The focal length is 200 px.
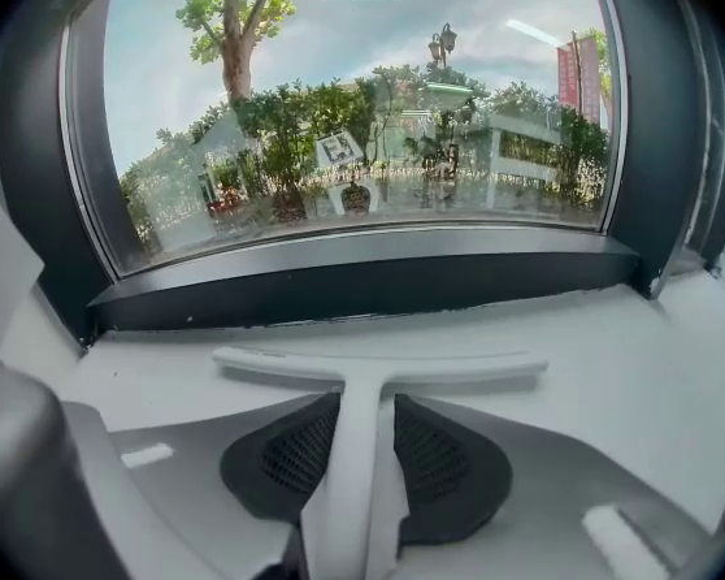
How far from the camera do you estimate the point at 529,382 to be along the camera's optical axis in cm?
11.2

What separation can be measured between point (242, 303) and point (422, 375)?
15.1 centimetres

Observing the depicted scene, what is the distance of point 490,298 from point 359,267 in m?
0.121

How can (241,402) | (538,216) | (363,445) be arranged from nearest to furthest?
(363,445)
(241,402)
(538,216)

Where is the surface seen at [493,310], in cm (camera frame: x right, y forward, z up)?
(11.7, 15.6, -1.7)

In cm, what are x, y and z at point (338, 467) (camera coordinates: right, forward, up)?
(-1.2, 7.7, -8.8)

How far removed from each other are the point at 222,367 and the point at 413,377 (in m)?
0.147

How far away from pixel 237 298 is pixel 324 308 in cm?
7.5

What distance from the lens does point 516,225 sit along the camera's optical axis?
191 millimetres

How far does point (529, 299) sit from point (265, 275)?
0.240 metres

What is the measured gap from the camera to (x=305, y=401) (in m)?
0.091

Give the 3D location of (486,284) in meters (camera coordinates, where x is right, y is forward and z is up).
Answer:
(0.104, 0.149, 0.006)

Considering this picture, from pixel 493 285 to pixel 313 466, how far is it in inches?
7.07

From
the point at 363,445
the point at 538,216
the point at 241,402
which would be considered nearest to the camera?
the point at 363,445

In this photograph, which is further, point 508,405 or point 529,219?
point 529,219

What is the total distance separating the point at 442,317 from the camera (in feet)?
0.513

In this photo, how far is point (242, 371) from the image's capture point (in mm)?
132

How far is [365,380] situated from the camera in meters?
0.107

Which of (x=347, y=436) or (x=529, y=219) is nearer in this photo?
(x=347, y=436)

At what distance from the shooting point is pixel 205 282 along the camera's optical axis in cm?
14.0

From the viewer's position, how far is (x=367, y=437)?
0.087m

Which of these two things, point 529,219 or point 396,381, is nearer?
point 396,381

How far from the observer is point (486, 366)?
10.6 cm
